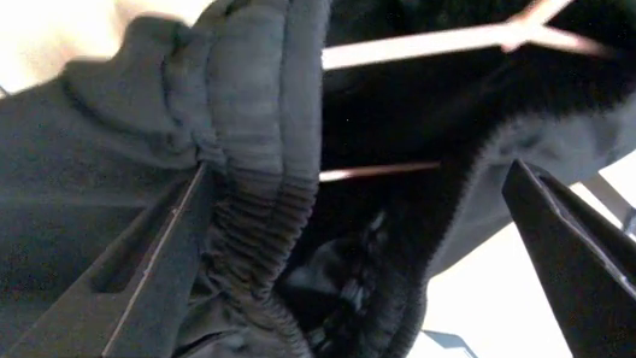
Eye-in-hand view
The distance between the camera and the spot at pixel [430, 352] comes out to 88.5cm.
In this image, the depth of the spot at pixel [48, 17] is roughly 62.5cm.
The spot at pixel [39, 75] sits 70.4cm from the camera.
In the depth comparison of the spot at pixel [611, 183] and the spot at pixel [89, 41], the closer one is the spot at pixel [89, 41].
The direct distance between the spot at pixel [89, 41] and the spot at pixel [39, 75] works out to 11.0cm.
